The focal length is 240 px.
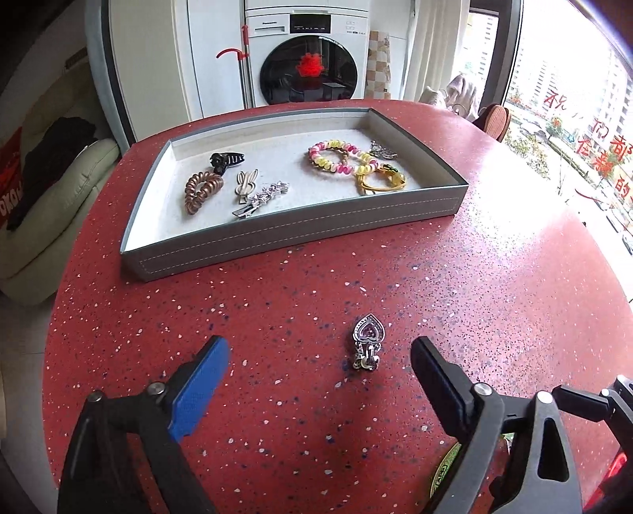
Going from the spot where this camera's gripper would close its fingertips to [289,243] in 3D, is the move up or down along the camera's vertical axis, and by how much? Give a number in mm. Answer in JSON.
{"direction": "up", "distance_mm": 54}

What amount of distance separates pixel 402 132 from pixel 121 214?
0.354 meters

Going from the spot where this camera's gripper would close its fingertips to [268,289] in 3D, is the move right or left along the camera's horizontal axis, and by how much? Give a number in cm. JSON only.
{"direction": "left", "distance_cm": 3.3}

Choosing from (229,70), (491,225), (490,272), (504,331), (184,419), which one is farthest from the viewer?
(229,70)

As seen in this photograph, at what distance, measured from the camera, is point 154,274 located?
0.155m

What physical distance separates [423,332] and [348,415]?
0.069 meters

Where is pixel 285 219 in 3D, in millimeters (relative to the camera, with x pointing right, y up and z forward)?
(-22, 33, 155)

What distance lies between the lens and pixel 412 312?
0.150 meters

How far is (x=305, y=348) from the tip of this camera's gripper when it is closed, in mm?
14

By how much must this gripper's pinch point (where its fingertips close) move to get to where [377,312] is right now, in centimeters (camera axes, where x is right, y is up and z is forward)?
(3.7, 0.8, 2.0)

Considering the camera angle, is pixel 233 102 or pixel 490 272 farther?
pixel 233 102

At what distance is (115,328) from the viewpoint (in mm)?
136

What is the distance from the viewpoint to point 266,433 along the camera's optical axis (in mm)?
106

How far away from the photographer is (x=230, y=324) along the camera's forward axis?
0.144 m

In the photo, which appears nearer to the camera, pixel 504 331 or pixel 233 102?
pixel 504 331

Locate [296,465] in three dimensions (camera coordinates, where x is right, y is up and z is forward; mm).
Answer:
(-12, -101, 96)

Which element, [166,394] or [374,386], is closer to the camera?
[166,394]

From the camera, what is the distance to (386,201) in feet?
0.554

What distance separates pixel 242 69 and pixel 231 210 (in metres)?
0.929

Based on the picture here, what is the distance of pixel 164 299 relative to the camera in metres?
0.152

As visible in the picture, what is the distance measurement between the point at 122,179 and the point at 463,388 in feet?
1.474

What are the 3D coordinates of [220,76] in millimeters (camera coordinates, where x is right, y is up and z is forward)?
(-476, 933, 821)

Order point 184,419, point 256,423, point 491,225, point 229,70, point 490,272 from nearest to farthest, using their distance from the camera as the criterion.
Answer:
point 184,419, point 256,423, point 490,272, point 491,225, point 229,70

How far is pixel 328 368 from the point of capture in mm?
129

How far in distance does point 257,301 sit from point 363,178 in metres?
0.151

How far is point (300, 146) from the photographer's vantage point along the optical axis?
0.273 metres

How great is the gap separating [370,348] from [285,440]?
0.227 ft
